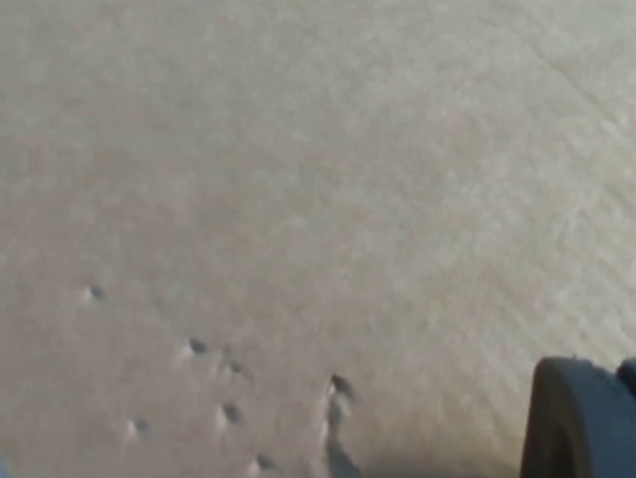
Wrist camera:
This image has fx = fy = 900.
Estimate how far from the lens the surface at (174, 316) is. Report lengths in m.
Roughly 0.125 metres from the viewpoint.
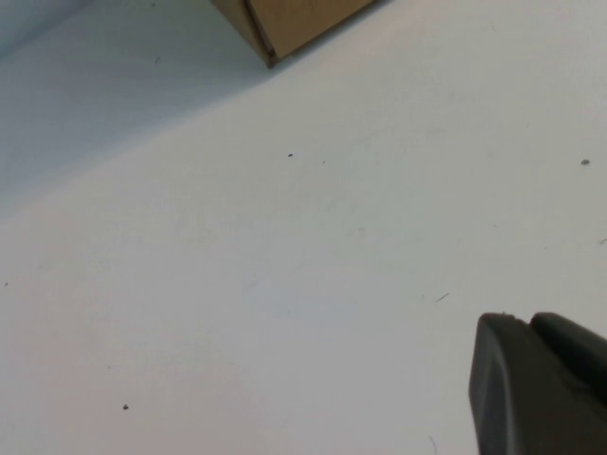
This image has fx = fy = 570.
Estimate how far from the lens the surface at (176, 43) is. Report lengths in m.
Roughly 0.498 metres from the viewpoint.
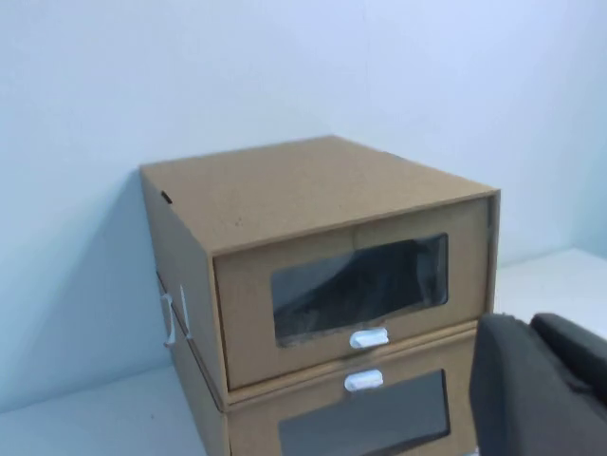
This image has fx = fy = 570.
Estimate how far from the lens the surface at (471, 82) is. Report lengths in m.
Roughly 0.875 metres from the viewpoint.
